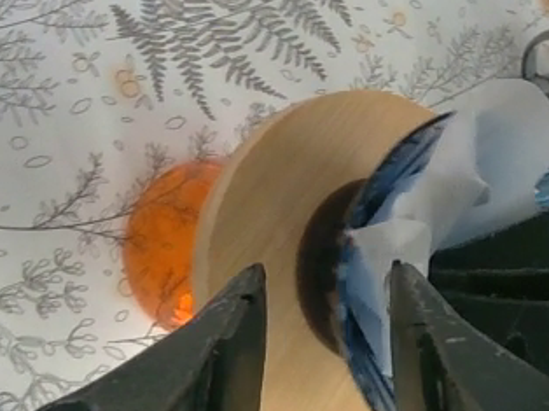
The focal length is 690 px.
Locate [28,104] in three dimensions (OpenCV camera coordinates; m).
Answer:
(-0.108, -0.045, 0.311)

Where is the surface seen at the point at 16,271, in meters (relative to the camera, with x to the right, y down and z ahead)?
(-0.111, 0.029, 0.309)

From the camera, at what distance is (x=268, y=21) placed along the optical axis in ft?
1.204

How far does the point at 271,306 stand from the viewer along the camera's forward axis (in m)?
0.204

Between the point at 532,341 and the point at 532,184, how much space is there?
55 millimetres

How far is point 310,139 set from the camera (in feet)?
0.699

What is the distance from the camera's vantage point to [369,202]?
174 millimetres

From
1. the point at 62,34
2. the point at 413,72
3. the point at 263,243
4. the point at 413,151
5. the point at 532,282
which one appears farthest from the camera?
the point at 413,72

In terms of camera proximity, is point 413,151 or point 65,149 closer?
point 413,151

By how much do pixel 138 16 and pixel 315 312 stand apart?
0.191 metres

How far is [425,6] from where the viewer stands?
418 mm

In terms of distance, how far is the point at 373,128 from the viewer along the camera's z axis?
0.223 meters

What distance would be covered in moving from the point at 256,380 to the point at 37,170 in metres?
0.211

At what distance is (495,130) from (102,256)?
0.207 metres

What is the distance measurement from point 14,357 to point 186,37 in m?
0.169

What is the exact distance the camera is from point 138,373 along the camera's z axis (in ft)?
0.298

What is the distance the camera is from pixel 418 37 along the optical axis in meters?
0.416

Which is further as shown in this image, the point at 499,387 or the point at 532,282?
the point at 532,282

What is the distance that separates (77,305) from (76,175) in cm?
5.9

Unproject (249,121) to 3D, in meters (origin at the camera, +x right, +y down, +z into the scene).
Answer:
(-0.013, -0.044, 0.361)

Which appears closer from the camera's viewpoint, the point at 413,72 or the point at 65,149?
the point at 65,149

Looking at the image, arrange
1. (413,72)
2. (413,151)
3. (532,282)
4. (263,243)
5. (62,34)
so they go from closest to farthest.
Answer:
(532,282) < (413,151) < (263,243) < (62,34) < (413,72)

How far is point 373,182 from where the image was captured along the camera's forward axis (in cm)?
17.6
